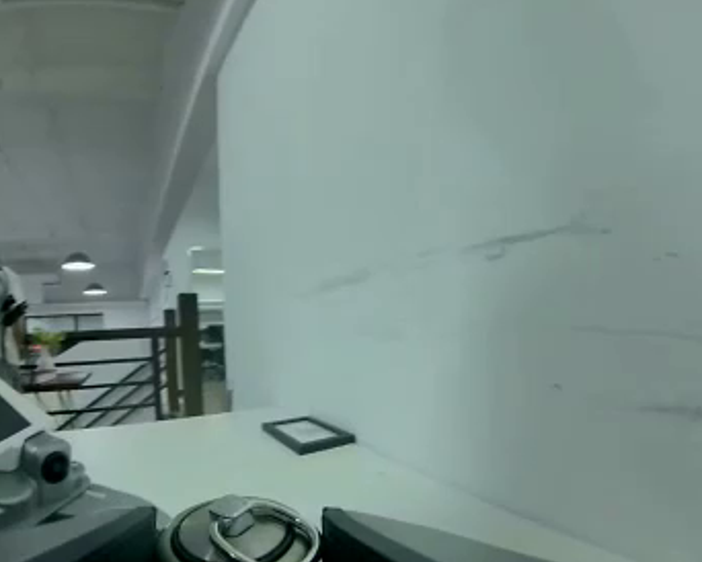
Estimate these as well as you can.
the spot at (x=134, y=177) camera depth:
3.35 metres
depth to the spot at (x=44, y=124):
2.10 metres
shallower of the spot at (x=395, y=444) and the spot at (x=128, y=220):
The spot at (x=395, y=444)
